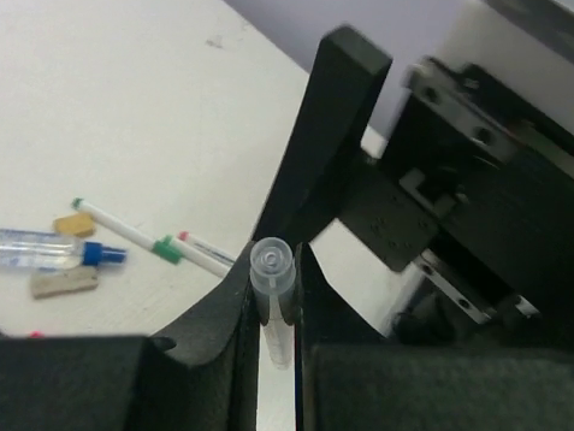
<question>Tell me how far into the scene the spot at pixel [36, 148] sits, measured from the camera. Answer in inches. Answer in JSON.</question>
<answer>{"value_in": 20.0}</answer>
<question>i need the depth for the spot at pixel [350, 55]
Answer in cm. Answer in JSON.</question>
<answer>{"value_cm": 13.2}</answer>
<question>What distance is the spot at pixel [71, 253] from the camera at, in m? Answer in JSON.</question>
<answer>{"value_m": 0.441}</answer>
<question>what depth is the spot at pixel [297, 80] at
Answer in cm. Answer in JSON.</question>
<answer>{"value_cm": 74.1}</answer>
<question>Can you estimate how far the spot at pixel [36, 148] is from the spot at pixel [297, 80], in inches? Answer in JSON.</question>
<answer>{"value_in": 15.6}</answer>
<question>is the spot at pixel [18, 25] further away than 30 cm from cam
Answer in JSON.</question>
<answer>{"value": true}</answer>
